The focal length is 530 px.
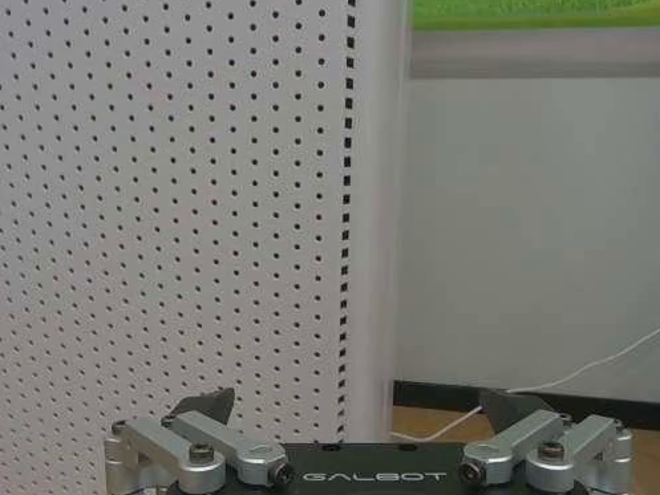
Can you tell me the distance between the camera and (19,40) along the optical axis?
1.343ft

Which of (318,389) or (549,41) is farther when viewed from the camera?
(549,41)

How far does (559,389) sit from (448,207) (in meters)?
0.45

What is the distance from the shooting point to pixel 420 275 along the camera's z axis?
1066 millimetres

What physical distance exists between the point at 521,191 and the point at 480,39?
11.34 inches

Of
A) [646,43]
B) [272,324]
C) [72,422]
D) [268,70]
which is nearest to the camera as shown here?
[268,70]

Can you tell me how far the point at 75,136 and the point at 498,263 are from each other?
826 millimetres

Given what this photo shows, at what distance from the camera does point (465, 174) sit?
101.0 cm

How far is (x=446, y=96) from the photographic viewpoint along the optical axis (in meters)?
0.98

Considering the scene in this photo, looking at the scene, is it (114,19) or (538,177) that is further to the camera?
(538,177)

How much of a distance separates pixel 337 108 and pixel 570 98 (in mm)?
738

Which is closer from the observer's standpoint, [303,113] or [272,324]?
[303,113]

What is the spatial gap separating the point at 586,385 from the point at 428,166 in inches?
21.82

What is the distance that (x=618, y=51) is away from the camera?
3.027ft

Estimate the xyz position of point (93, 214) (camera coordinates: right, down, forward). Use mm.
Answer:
(-193, -27, 428)

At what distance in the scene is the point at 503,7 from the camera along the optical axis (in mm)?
938

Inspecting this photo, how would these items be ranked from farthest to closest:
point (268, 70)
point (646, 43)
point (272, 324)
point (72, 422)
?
1. point (646, 43)
2. point (72, 422)
3. point (272, 324)
4. point (268, 70)

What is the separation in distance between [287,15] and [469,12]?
694mm

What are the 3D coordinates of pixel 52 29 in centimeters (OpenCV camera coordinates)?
(-21.0, -16.5, 40.2)

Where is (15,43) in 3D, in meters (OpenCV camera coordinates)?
(-0.244, -0.158, 0.410)

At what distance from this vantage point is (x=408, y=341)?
43.28 inches

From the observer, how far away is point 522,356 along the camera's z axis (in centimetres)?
106.2

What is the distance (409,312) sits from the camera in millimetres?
1086
